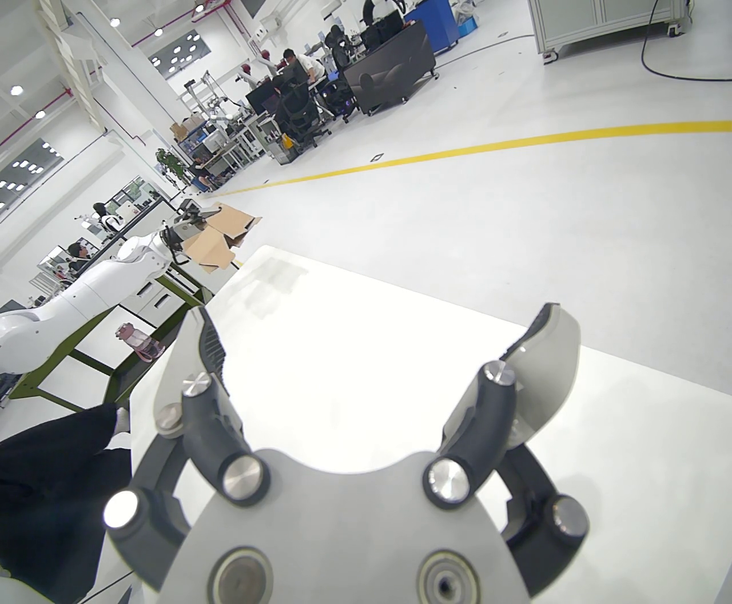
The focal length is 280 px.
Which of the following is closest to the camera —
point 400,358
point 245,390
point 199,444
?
point 199,444

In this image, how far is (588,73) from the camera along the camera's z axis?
1788 millimetres

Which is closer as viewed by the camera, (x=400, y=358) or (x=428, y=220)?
(x=400, y=358)

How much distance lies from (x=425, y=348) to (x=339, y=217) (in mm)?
2017

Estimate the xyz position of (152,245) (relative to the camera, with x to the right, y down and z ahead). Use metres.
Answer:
(-0.499, -0.091, 0.630)

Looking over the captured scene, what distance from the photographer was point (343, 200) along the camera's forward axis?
244.8cm

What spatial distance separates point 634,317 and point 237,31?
8.770m

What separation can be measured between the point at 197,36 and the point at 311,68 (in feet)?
13.670

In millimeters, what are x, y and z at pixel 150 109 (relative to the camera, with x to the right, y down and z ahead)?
(-3744, -3071, 4543)

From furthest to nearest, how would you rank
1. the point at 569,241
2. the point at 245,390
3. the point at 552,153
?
the point at 552,153 > the point at 569,241 > the point at 245,390

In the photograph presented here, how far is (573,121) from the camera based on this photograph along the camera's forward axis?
1517mm

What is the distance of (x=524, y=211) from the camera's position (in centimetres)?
126.3

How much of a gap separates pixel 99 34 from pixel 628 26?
6.846m

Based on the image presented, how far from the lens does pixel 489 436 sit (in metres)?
0.063

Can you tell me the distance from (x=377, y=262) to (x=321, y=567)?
157.5cm

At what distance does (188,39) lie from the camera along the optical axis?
18.354ft

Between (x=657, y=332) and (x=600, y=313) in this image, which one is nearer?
(x=657, y=332)

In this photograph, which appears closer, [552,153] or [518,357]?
[518,357]

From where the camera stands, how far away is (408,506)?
0.169ft

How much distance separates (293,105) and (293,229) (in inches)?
83.10

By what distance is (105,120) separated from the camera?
4918mm

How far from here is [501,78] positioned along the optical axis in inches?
98.33

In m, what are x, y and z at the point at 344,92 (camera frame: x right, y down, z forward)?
(-0.256, -2.697, 3.779)
